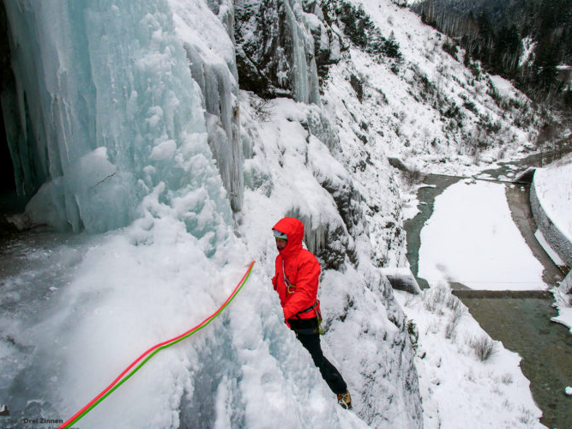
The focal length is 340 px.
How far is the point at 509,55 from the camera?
42705 millimetres

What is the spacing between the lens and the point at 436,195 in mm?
19223

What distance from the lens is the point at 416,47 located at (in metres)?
34.0

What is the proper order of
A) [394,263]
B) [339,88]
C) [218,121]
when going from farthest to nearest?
[339,88] → [394,263] → [218,121]

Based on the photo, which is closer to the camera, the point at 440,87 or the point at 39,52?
the point at 39,52

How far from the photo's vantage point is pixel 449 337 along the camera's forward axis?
29.4 ft

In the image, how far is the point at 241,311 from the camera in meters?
2.19

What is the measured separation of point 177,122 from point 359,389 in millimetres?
4136

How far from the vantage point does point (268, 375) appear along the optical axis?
209cm

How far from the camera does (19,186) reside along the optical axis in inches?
90.9

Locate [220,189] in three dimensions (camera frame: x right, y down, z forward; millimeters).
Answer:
(-513, -198, 2688)

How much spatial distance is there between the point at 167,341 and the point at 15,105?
187 cm

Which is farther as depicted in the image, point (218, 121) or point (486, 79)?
point (486, 79)

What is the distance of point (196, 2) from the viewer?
12.8ft

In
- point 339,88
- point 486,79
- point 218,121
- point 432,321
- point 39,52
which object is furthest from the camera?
point 486,79

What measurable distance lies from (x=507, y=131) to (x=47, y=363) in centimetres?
3566

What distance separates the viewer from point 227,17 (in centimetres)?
502

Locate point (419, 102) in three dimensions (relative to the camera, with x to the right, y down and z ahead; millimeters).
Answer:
(11080, -9263, 28524)

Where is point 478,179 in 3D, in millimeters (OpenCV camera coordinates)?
(12033, -2168, 21610)

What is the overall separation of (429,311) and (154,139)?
9520 mm

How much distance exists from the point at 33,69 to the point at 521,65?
53.0 metres

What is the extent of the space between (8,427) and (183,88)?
82.1 inches

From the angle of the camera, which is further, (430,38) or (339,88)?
(430,38)
